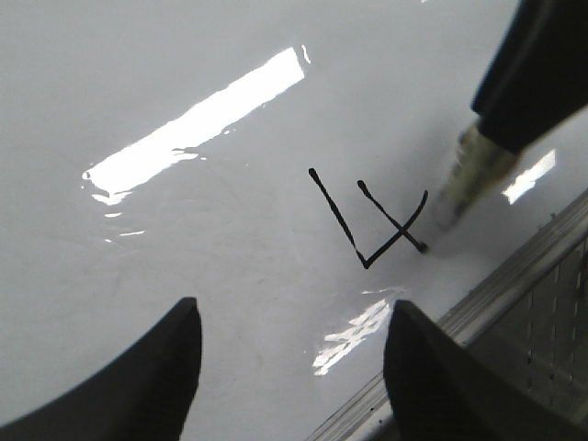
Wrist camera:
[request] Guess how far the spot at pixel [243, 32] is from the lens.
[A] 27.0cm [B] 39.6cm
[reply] A
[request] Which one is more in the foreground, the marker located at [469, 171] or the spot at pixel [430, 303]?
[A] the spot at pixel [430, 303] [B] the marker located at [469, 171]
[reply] B
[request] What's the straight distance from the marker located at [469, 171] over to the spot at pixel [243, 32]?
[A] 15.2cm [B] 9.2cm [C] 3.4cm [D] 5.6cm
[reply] A
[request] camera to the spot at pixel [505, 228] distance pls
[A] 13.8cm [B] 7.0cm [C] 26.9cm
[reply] C
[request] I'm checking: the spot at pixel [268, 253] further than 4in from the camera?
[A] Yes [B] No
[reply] A
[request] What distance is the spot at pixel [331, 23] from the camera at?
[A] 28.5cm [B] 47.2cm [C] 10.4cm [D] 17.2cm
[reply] A
